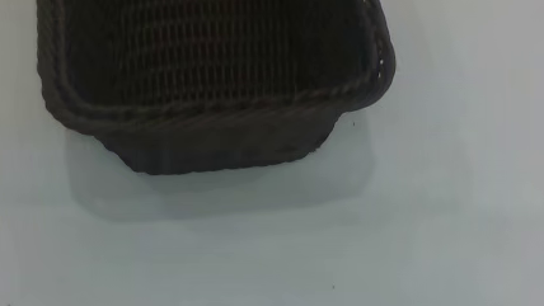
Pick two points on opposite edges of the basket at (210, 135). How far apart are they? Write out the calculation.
True span ≈ 19.1 cm
Edges: (37, 40), (390, 40)
Apparent span = 390 - 37 = 353 px
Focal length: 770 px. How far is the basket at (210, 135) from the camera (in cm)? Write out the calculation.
Depth = focal length × true span / apparent span = 770 × 19.1 / 353 = 41.7 cm
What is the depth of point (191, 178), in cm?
50.6
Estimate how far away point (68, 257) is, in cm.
47.5
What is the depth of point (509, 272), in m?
0.484
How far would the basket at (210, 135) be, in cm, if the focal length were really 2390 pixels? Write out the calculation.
Depth = focal length × true span / apparent span = 2390 × 19.1 / 353 = 129.3 cm
